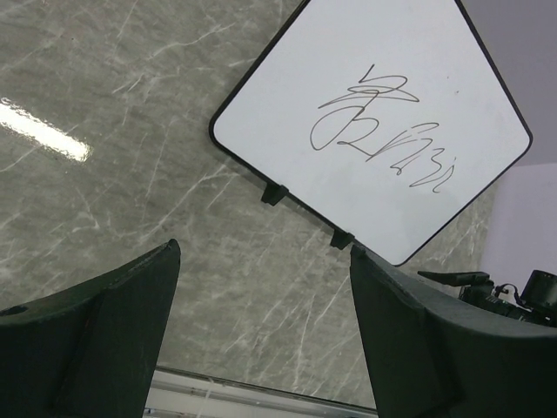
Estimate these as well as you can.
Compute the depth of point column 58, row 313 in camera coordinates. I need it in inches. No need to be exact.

Its depth is about 3 in.

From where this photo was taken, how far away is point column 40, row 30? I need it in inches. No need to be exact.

12 in.

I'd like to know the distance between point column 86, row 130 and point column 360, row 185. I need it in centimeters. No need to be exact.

roughly 34 cm

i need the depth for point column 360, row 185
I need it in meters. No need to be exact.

About 0.48 m from the camera.

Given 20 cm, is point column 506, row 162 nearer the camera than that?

nope

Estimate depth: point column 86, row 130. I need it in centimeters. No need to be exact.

34 cm, roughly.

